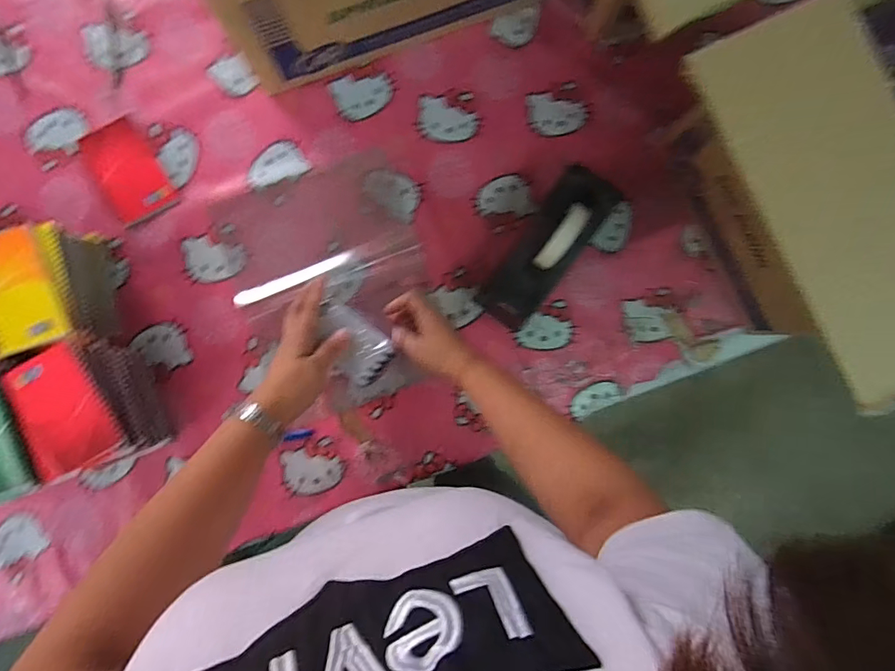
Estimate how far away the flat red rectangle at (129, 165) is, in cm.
60.4
